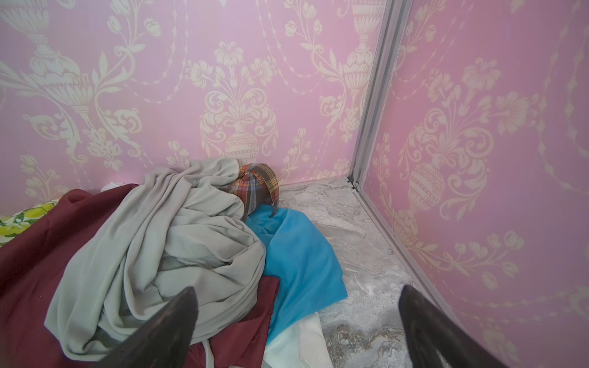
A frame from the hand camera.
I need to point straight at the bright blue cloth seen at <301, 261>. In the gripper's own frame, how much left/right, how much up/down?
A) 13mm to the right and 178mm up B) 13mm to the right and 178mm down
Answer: B
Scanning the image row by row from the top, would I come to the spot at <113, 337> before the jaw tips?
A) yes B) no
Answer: B
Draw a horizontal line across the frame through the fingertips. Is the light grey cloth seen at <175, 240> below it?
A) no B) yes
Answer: A
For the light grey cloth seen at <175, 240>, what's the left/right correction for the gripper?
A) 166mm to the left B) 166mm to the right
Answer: A
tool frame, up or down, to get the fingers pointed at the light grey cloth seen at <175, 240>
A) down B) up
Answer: A
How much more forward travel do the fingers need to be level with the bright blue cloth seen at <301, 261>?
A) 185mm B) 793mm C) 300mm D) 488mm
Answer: A
